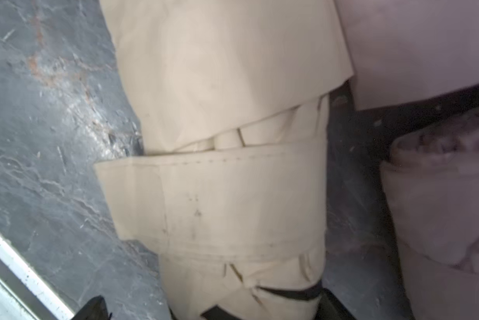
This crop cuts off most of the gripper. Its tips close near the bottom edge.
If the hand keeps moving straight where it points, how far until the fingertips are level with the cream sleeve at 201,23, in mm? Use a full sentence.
For the fingertips to be even with the cream sleeve at 201,23, the arm must advance 15 mm.
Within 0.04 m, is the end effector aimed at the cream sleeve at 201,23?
no
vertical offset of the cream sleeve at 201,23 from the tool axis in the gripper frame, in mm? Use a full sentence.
The TCP, moving up or down in the end effector's frame to center on the cream sleeve at 201,23, needs to go 89 mm up.
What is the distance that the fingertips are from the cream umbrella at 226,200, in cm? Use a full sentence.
From the fingertips, the distance to the cream umbrella at 226,200 comes to 4.8 cm.
